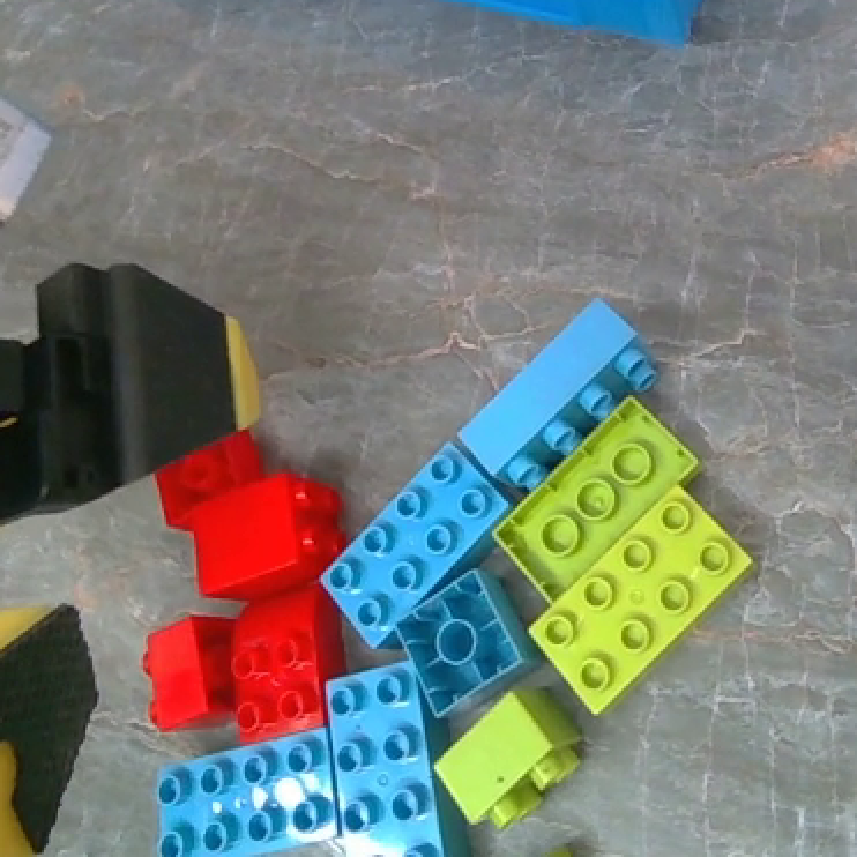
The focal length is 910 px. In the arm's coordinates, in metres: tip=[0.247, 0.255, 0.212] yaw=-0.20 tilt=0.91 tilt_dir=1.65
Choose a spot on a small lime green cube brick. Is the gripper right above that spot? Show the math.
Small lime green cube brick: pixel (513, 761)
Spot straight below the gripper: (758, 680)
Gap right in the picture ≈ -0.064 m
Gap up in the picture ≈ -0.020 m
Picture right, in the arm's axes = (cos(yaw), sin(yaw)) = (cos(-0.20), sin(-0.20)) = (0.980, -0.199)
Picture up, in the arm's axes = (-sin(yaw), cos(yaw)) = (0.199, 0.980)
Move = gap right · picture right + gap up · picture up = -0.064 · (0.980, -0.199) + (-0.020) · (0.199, 0.980) = (-0.067, -0.007) m
Target = tip + move = (0.247, 0.255) + (-0.067, -0.007) = (0.180, 0.248) m
Distance to move = √((-0.067)² + (-0.007)²) = 0.067 m
Lined up (within 0.02 m)? 0.067 ≥ 0.02, so no
